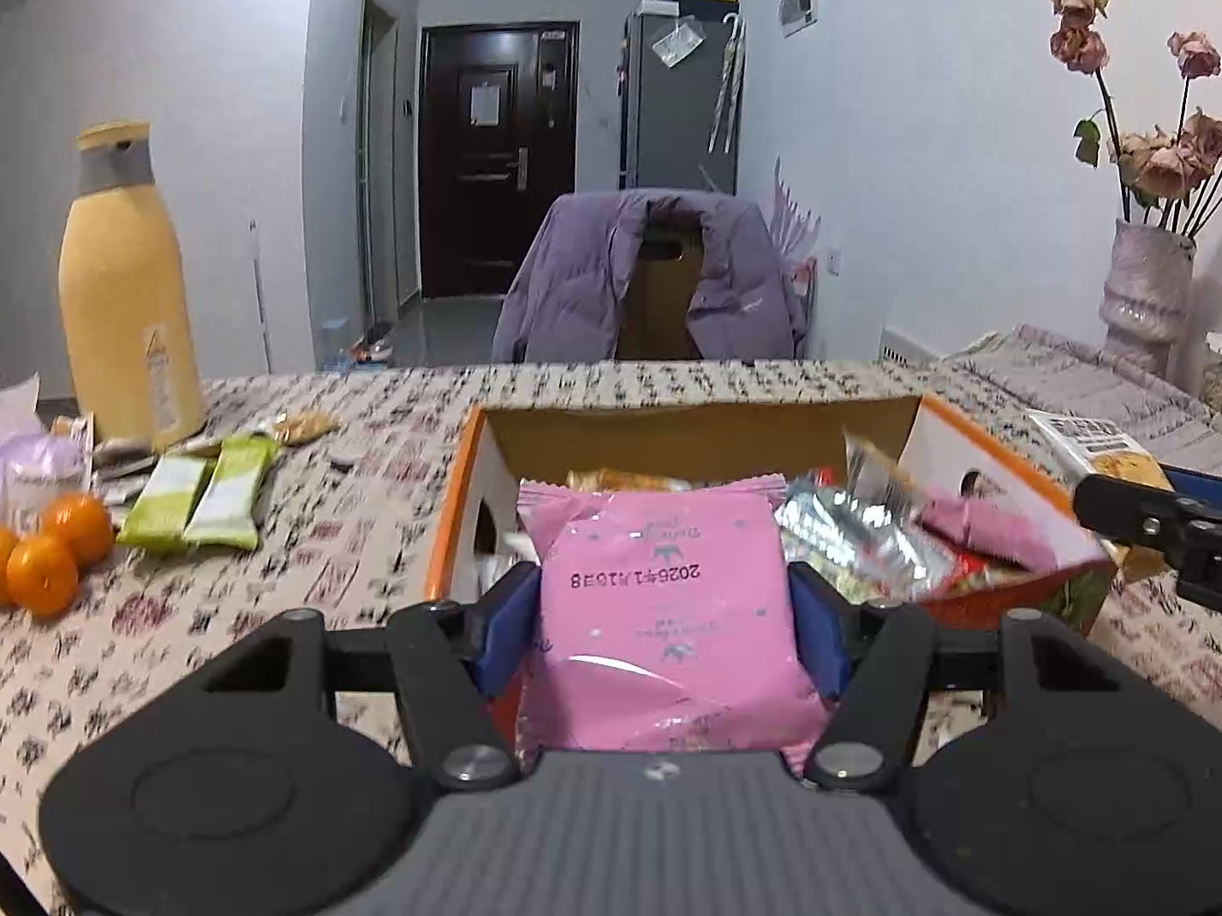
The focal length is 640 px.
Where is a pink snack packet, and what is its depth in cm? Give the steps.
Pixel: (667, 646)
Endpoints: (541, 622), (792, 623)
Span in pixels = sqrt((792 - 541)^2 + (623 - 622)^2) = 251 px
Real span ≈ 5.4 cm
Distance from the camera = focal length * real span / span in pixels = 640 * 5.4 / 251 = 13.8 cm
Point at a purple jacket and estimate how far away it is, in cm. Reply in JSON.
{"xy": [563, 306], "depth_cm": 121.7}
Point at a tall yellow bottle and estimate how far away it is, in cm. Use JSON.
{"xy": [124, 313], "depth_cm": 40.5}
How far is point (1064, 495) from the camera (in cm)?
30.9
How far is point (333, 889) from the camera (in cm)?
3.7
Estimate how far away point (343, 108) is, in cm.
264.9
